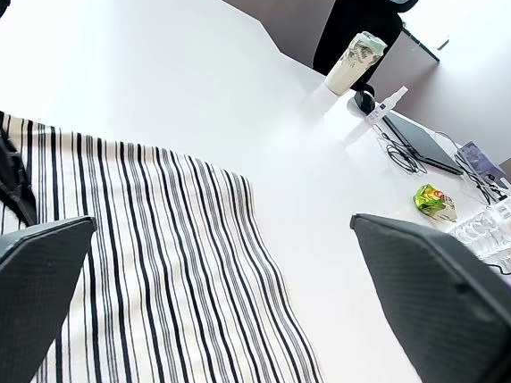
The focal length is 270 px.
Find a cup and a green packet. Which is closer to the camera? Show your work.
Cup: pixel (354, 54), depth: about 75.0 cm
Green packet: pixel (431, 200), depth: about 57.5 cm
Comparison: 57.5 < 75.0
Closer: green packet
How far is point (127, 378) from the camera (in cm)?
17.1
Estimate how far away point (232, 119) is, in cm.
42.9
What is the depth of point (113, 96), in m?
0.321
